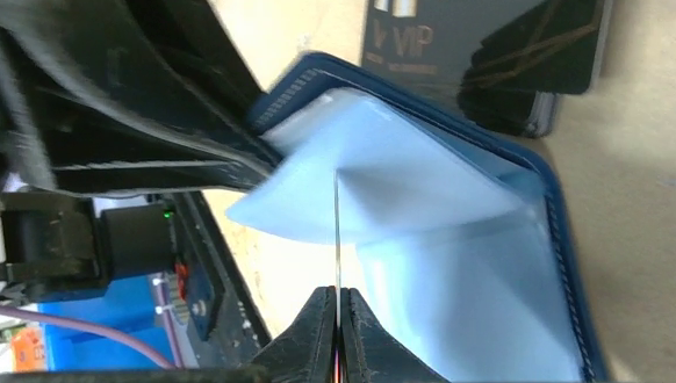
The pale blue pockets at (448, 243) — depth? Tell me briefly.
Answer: It's about 17.6 cm away.
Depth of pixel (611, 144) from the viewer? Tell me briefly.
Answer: Roughly 13.4 cm.
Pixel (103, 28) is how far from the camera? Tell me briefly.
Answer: Roughly 9.3 cm.
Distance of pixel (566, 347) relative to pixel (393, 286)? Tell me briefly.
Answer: About 7.5 cm apart.
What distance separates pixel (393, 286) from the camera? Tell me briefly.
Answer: Estimated at 20.3 cm.
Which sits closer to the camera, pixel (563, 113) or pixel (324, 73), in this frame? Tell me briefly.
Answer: That's pixel (324, 73).
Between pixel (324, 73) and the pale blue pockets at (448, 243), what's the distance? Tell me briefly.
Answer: Around 8.5 cm, point to point.
